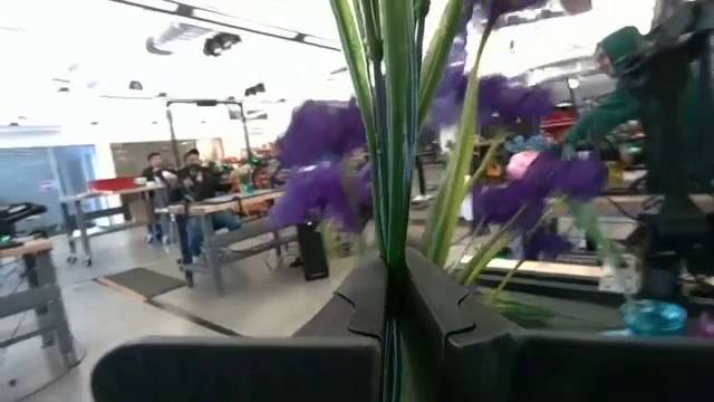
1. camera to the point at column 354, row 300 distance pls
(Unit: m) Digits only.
0.071
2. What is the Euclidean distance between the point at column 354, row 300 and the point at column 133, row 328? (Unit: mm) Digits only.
3692
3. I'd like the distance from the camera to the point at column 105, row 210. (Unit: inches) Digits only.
203.4
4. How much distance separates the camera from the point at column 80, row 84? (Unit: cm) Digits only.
460.1
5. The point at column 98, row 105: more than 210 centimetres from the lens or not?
Yes
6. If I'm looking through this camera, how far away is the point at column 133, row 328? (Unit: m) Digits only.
3.047
